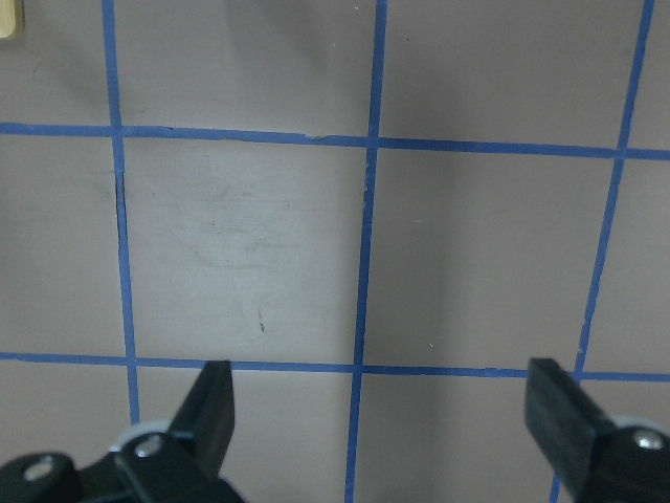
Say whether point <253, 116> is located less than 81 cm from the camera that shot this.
yes
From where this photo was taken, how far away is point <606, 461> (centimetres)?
9.4 cm
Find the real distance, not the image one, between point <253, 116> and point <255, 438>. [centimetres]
34.5 cm
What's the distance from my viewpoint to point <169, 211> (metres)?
0.476 m
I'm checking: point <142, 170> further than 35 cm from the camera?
yes
